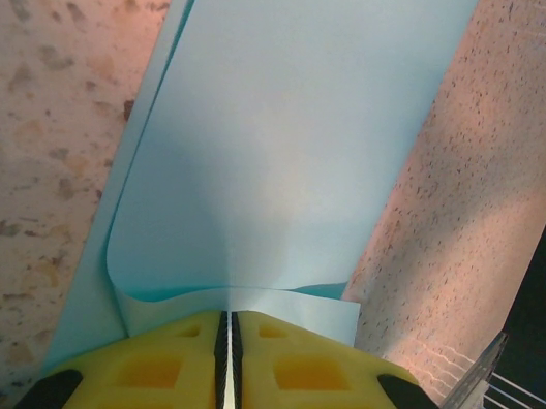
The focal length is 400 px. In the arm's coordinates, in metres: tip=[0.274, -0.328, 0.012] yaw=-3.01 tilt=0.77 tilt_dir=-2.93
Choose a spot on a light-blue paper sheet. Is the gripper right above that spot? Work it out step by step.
Light-blue paper sheet: at (304, 50)
Going straight down, the gripper lands at: (222, 324)
Error right in the picture ≈ 0.022 m
Error up in the picture ≈ 0.060 m
Picture right, in the arm's axes = (cos(yaw), sin(yaw)) = (cos(-3.01), sin(-3.01)) = (-0.991, -0.131)
Picture up, in the arm's axes = (-sin(yaw), cos(yaw)) = (0.131, -0.991)
Move = error right × picture right + error up × picture up = 0.022 × (-0.991, -0.131) + 0.060 × (0.131, -0.991) = (-0.014, -0.062) m
Goal = tip + move = (0.274, -0.328) + (-0.014, -0.062) = (0.260, -0.390) m
Distance to move = √((-0.014)² + (-0.062)²) = 0.064 m
Lined up (within 0.02 m)? 0.064 ≥ 0.02, so no
